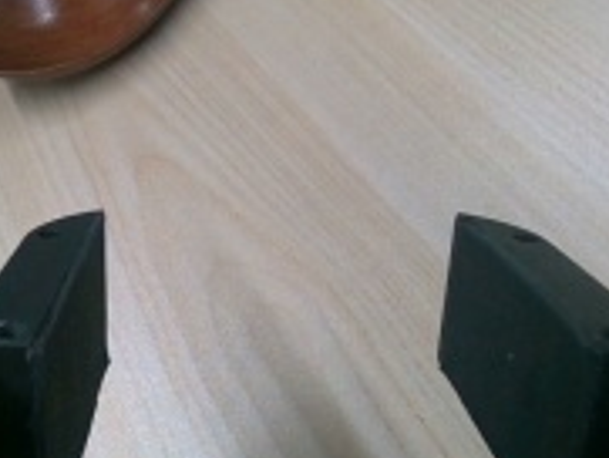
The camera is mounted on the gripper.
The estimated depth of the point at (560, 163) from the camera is 15.2 cm.
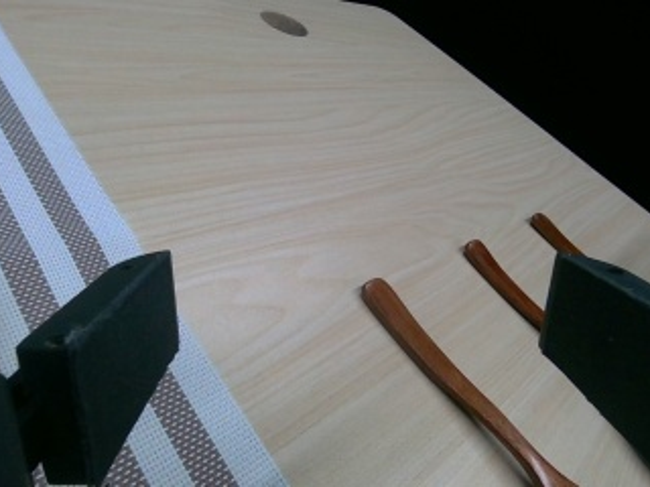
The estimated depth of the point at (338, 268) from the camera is 22.9 cm.
